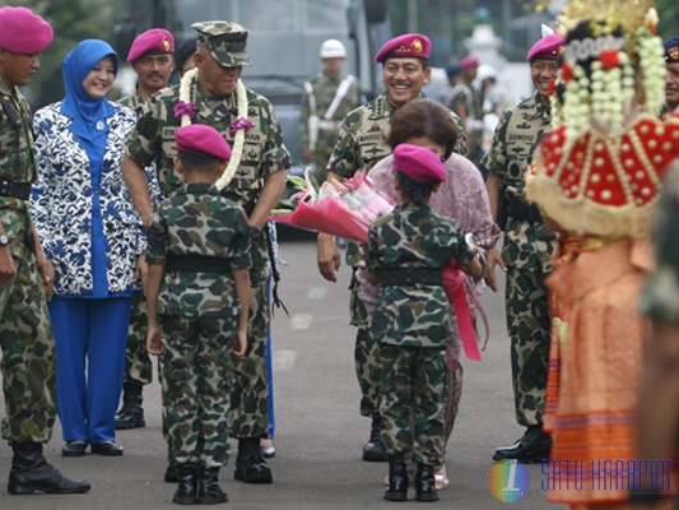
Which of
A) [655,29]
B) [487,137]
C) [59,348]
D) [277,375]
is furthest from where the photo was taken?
[487,137]

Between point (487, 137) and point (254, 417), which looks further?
point (487, 137)

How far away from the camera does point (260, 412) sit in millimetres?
16844

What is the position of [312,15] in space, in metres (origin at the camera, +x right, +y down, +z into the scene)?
(-0.33, -2.94, 42.81)

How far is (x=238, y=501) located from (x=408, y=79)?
308cm

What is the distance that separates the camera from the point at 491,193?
17859mm

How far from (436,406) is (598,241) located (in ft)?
13.8

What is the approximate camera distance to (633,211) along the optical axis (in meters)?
11.0

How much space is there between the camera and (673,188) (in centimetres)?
723

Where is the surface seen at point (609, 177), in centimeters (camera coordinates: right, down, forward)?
(86, -25, 1106)

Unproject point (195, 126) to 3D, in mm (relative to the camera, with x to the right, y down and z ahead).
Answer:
(-626, -557, 15102)

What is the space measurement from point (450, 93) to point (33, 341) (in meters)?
34.0

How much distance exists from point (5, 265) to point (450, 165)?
8.32 ft

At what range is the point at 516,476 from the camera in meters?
16.7

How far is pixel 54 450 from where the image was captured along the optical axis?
1814cm

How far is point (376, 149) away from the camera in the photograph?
698 inches

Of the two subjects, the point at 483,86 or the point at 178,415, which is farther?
the point at 483,86

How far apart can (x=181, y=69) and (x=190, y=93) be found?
175 inches

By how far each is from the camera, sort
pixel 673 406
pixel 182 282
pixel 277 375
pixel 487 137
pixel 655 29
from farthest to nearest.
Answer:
pixel 487 137, pixel 277 375, pixel 182 282, pixel 655 29, pixel 673 406

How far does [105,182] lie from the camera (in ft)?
58.4

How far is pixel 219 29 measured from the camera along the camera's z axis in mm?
16063

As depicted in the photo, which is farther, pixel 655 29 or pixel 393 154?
pixel 393 154

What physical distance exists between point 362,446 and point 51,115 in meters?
2.41
